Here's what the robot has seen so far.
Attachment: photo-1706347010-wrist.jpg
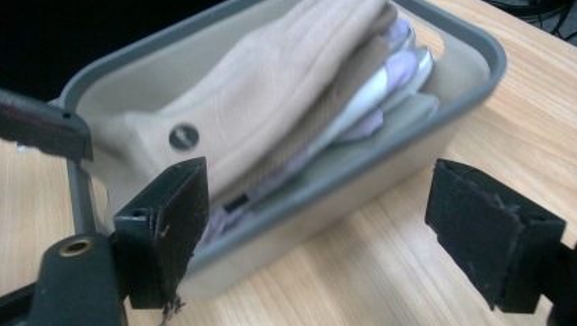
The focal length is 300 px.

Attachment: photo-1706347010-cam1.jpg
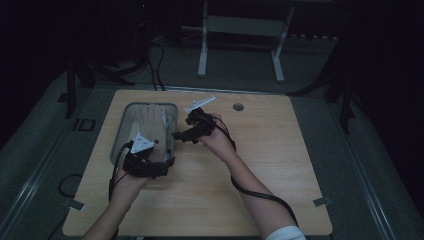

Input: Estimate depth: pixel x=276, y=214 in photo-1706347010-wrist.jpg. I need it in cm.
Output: 14.8cm.
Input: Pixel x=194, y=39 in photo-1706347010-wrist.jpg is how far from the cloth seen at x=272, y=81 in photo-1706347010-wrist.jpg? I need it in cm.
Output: 13.9cm.
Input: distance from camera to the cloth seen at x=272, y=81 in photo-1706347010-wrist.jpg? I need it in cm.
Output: 16.2cm.
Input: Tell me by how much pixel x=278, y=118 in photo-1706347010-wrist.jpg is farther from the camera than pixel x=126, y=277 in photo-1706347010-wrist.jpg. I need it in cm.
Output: 9.0cm.
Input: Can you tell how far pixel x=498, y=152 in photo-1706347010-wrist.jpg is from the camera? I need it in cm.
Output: 24.2cm.
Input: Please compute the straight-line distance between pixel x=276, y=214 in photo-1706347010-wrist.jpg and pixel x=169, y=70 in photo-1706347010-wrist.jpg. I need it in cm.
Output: 19.0cm.
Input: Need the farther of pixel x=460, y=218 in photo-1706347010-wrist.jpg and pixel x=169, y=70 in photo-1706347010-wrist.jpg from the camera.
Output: Pixel x=169, y=70 in photo-1706347010-wrist.jpg.
